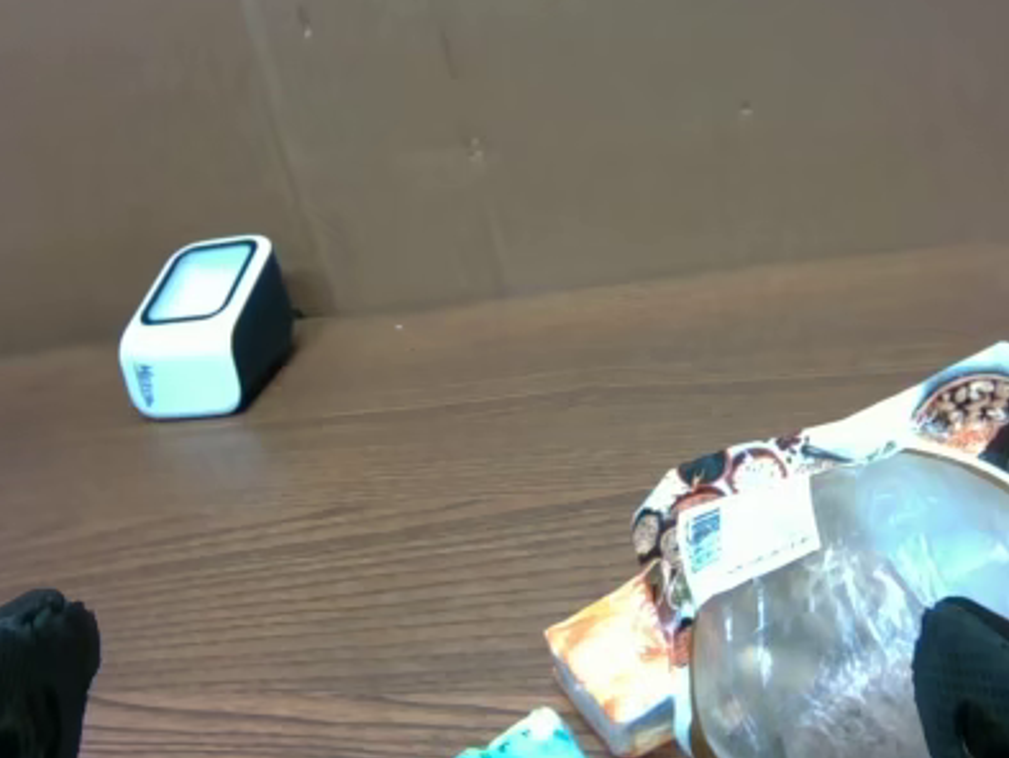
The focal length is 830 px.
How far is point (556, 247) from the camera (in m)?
0.63
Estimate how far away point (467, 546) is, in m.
0.39
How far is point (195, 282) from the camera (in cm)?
59.3
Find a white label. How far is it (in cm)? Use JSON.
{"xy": [749, 533], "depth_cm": 26.4}
